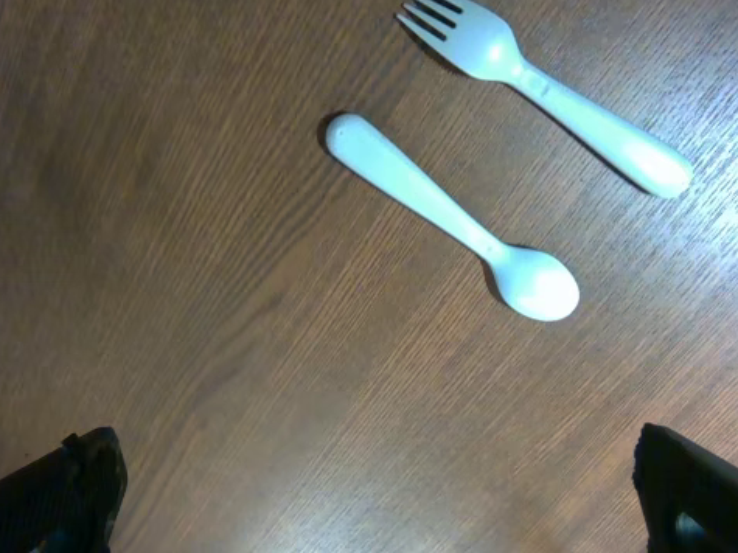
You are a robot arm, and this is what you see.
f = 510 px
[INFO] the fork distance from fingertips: 0.19 m
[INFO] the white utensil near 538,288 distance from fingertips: 0.19 m
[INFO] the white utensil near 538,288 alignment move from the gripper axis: 0.09 m right, 0.04 m down
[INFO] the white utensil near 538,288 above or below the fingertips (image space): above
